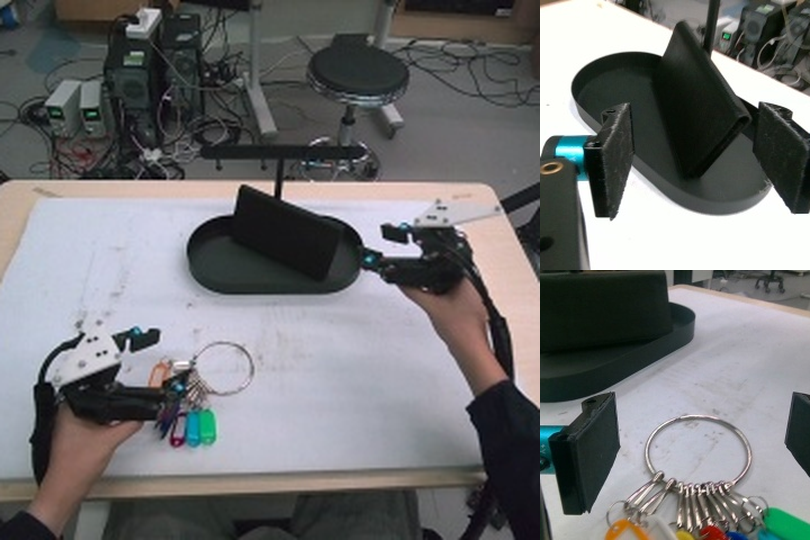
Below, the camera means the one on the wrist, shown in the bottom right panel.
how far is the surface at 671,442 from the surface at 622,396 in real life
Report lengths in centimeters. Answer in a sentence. The straight-line distance between the surface at 622,396 and the surface at 671,442 is 8.3 cm.
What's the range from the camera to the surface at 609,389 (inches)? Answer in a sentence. Looking through the camera, the surface at 609,389 is about 10.6 in away.
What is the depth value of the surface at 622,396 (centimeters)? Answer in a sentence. The depth of the surface at 622,396 is 26.0 cm.
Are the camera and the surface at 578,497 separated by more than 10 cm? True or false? false
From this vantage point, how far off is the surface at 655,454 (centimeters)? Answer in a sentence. In this image, the depth of the surface at 655,454 is roughly 19.9 cm.
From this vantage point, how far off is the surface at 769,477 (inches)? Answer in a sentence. The distance from the camera to the surface at 769,477 is 7.2 in.
